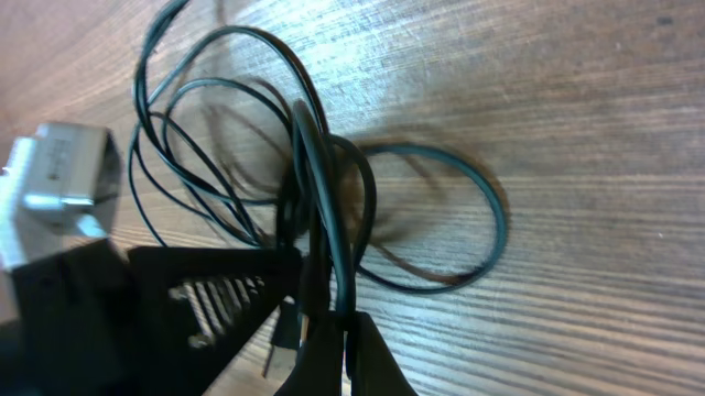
- does pixel column 295, row 262 sit closer to the lens than pixel column 579, row 266 does
Answer yes or no.
- No.
- how far away is pixel column 248, row 33 from the camera in this shot
Roughly is fine.
- 187 millimeters.
- Tell me if pixel column 506, row 96 is nearer to the camera than 200 millimeters. Answer yes or no.
- Yes.
- Where along the depth axis is pixel column 138, row 355, counting from the camera? Roughly is fine.
- 113 millimeters.
- What's the camera's distance to pixel column 607, row 208? Roughly is fine.
- 122 millimeters.
